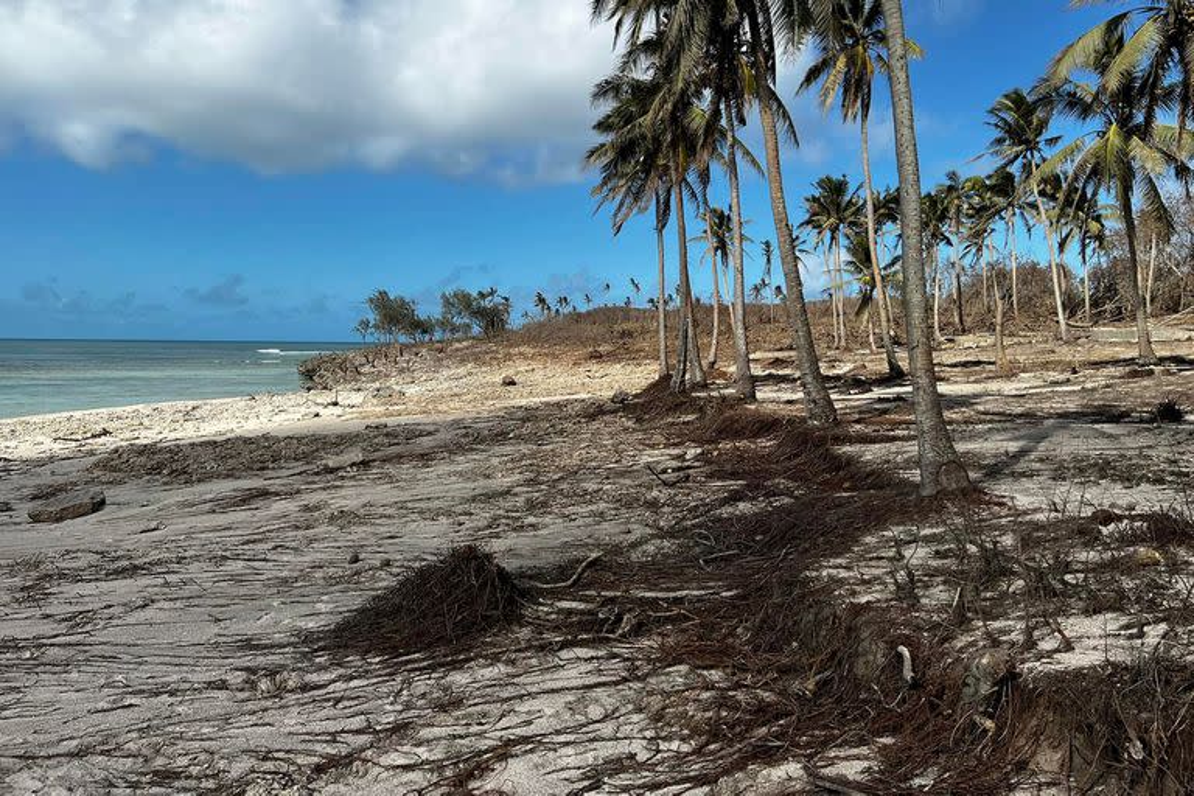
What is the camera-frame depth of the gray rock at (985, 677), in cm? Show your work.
Edge pixels: (1006, 649), (962, 702)
Actual size parallel to the image plane ≈ 29.0 cm
Size in the image = √((1006 − 962)² + (702 − 649)²) = 69 px
Focal length ≈ 710 px
Distance = focal length × actual size ÷ size in the image = 710 × 29.0 ÷ 69 = 298.4 cm
